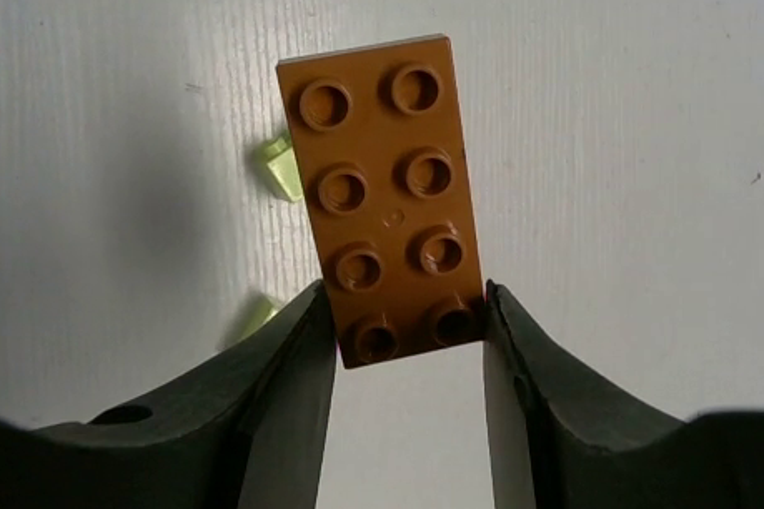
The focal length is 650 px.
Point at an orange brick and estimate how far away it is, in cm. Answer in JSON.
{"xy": [373, 112], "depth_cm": 11.9}
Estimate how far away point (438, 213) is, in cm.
12.6
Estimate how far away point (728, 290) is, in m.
0.403
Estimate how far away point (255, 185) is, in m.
0.280
